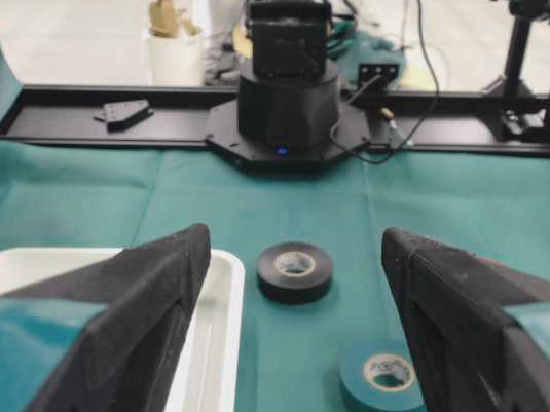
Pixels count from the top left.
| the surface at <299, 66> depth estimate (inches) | 29.8 |
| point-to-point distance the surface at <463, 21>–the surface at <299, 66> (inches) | 117.0 |
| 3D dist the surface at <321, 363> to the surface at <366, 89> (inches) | 20.8 |
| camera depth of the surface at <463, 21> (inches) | 135.8 |
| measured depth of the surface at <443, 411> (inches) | 4.9 |
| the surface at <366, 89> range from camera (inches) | 37.1 |
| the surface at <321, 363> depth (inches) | 20.1 |
